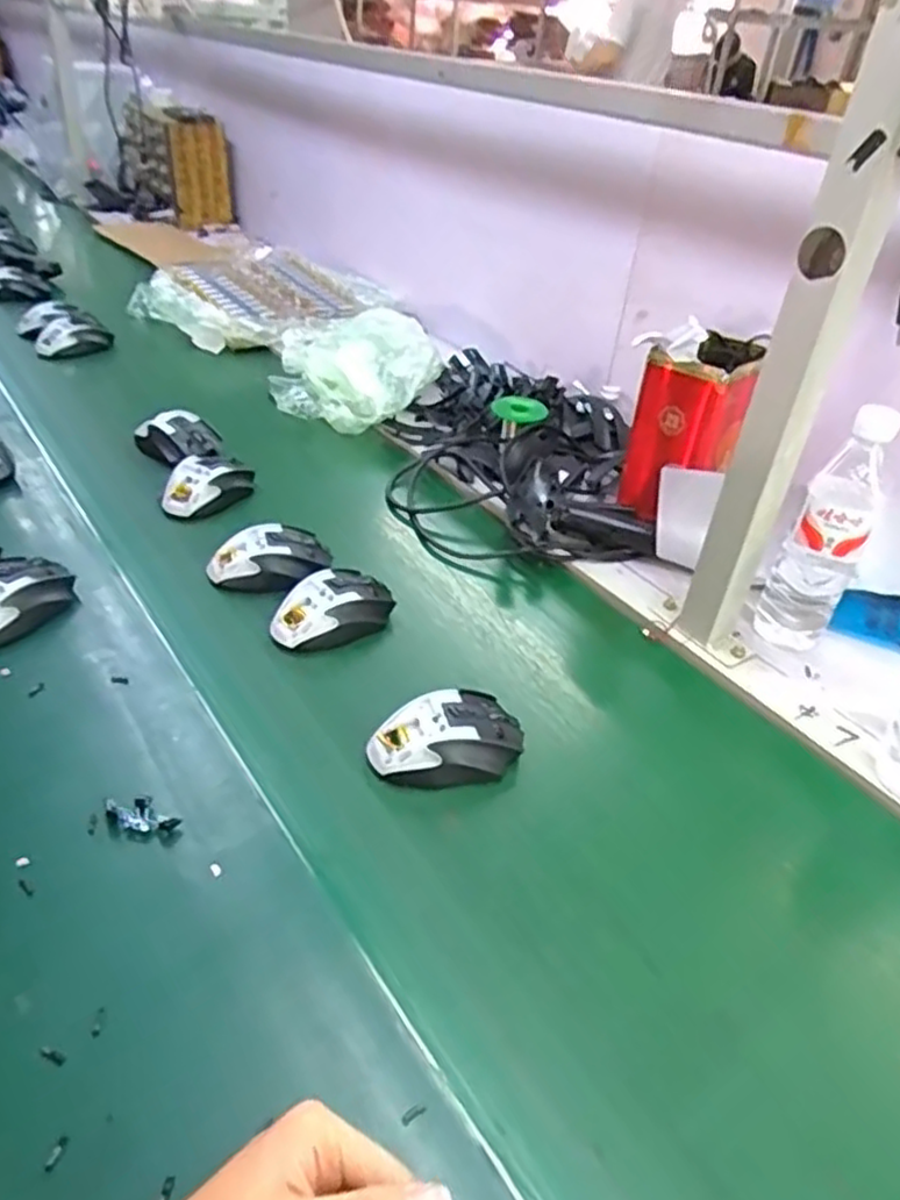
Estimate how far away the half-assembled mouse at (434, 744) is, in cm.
60.2
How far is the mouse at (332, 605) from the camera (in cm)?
71.8
